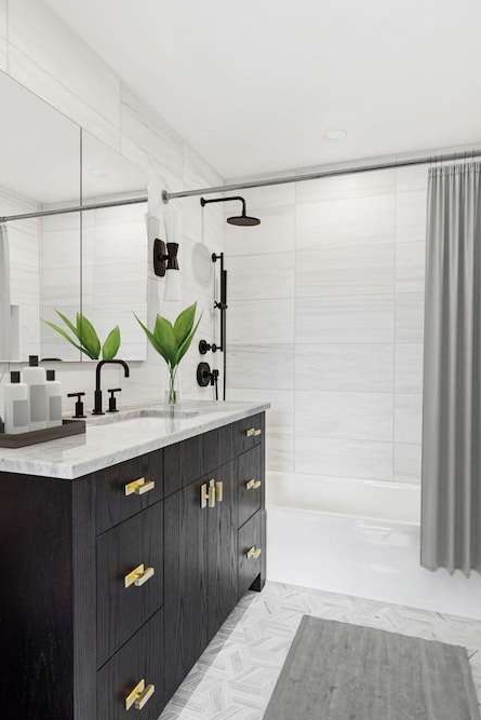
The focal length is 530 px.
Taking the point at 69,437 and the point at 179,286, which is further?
the point at 179,286

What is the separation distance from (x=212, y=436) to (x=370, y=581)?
4.24 ft

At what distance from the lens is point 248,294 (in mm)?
3864

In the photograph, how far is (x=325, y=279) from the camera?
367 centimetres

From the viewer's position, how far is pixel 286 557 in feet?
9.05

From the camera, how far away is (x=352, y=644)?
217 cm

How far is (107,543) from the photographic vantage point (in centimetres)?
125

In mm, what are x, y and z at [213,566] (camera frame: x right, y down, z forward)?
(-104, 783, 1969)

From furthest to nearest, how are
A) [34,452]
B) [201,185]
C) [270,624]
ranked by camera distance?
[201,185] → [270,624] → [34,452]

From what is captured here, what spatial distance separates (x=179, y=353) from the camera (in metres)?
2.67

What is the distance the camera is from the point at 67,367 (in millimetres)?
2115

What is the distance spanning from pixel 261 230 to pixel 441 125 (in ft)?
4.18

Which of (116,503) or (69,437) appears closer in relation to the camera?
(116,503)

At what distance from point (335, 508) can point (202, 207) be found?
2155 millimetres

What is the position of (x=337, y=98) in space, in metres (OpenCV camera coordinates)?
(0.48, -1.30, 2.77)

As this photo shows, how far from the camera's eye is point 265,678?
1916mm

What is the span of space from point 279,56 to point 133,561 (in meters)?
2.15

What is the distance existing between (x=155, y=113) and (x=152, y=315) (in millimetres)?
1042

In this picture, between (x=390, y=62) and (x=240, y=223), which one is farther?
(x=240, y=223)

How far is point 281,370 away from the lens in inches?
148

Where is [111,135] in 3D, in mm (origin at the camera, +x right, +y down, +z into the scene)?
(-577, -996, 2395)

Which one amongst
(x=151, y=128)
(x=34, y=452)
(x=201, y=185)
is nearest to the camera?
(x=34, y=452)

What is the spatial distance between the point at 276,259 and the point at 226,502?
213 centimetres
